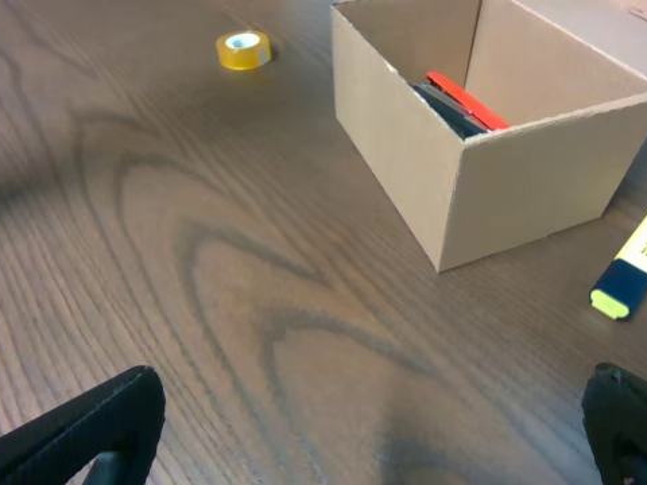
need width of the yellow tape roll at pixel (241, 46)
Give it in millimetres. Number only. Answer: 55
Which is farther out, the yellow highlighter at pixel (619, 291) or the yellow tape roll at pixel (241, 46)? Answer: yellow tape roll
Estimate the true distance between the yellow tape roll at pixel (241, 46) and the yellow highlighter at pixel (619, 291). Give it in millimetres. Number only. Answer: 411
